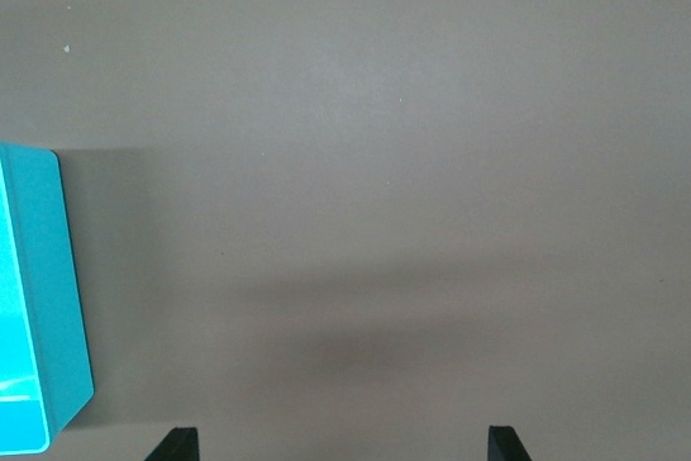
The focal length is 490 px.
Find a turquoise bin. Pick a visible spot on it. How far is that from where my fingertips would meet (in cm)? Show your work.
Where the fingertips would meet: pixel (345, 435), depth ≈ 16.4 cm
Turquoise bin: pixel (31, 314), depth ≈ 47.9 cm
Ahead = object depth - fingertip depth = 47.9 - 16.4 = 31.5 cm
Right of the fingertips ≈ -33.0 cm
Down from the fingertips ≈ 0.2 cm
Distance = sqrt(ahead^2 + right^2 + down^2) = sqrt(31.5^2 + (-33.0)^2 + 0.2^2) = 45.6 cm
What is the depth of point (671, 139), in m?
0.542
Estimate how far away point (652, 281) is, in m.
0.575
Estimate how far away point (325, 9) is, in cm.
51.3
